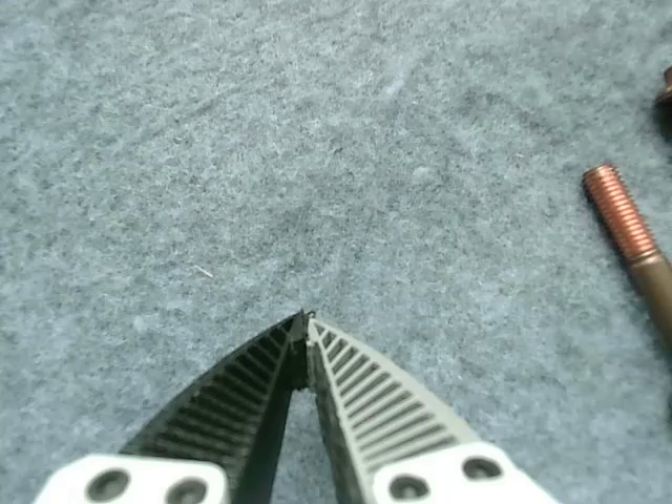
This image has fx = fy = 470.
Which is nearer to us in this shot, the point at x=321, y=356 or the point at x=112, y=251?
The point at x=321, y=356.
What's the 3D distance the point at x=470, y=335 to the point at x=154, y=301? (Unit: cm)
Roughly 9.3 centimeters.
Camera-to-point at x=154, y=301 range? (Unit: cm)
Roughly 14.1 centimeters.
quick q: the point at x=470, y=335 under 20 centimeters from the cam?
Yes.
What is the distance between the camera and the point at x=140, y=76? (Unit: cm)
Roughly 15.0 centimeters.
